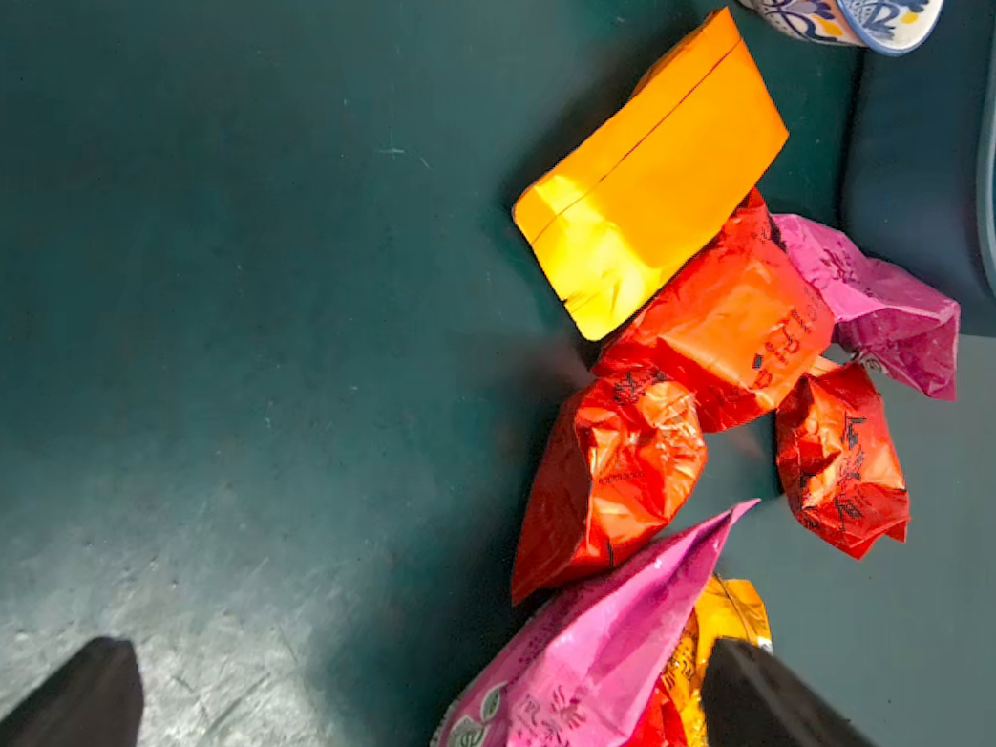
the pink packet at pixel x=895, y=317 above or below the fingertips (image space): above
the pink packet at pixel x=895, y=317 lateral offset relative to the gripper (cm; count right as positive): 19.8
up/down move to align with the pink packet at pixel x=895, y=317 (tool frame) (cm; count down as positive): 3.3
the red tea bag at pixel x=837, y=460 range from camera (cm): 27.3
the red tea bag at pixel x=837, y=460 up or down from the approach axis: down
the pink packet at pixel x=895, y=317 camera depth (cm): 27.2
